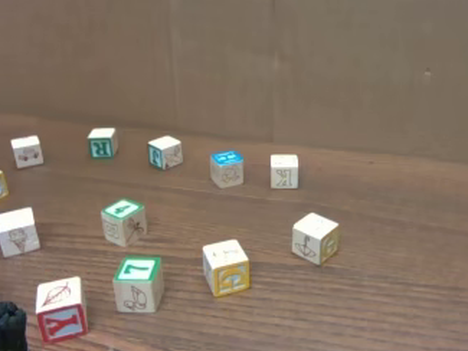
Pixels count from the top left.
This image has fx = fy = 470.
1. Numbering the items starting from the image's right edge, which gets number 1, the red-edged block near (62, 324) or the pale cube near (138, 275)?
The pale cube
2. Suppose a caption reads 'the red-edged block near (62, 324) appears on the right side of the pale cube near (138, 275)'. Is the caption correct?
No
